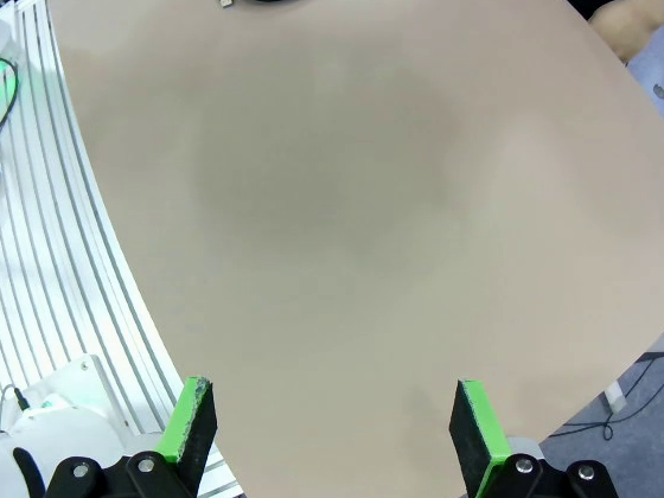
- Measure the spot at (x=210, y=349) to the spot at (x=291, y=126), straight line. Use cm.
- 21.4 cm.
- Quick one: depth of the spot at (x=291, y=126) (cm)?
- 39.2 cm.
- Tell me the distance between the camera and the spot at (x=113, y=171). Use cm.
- 38.7 cm.
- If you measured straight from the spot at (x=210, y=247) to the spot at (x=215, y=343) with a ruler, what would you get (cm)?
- 8.4 cm.
